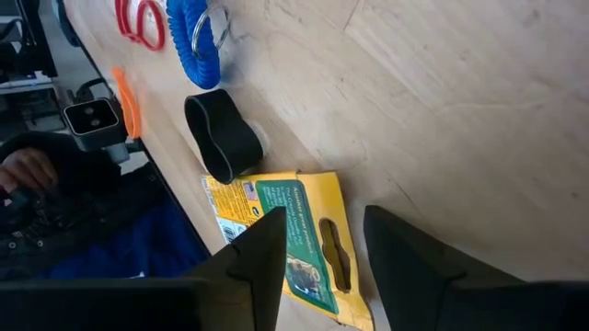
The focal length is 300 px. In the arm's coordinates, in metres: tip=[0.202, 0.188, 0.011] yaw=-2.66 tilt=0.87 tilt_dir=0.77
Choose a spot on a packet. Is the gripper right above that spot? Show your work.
Packet: pixel (294, 240)
Spot straight below the gripper: (333, 211)
Offset right in the image ≈ -0.015 m
Offset up in the image ≈ -0.024 m
Image right, in the arm's axes = (cos(yaw), sin(yaw)) = (cos(-2.66), sin(-2.66)) = (-0.886, -0.463)
Image up, in the arm's axes = (-sin(yaw), cos(yaw)) = (0.463, -0.886)
Move = offset right × image right + offset up × image up = -0.015 × (-0.886, -0.463) + (-0.024) × (0.463, -0.886) = (0.002, 0.028) m
Goal = tip + move = (0.202, 0.188) + (0.002, 0.028) = (0.204, 0.216) m
Length of the move = √(0.002² + 0.028²) = 0.028 m
Lined up (within 0.02 m)? 0.028 ≥ 0.02, so no
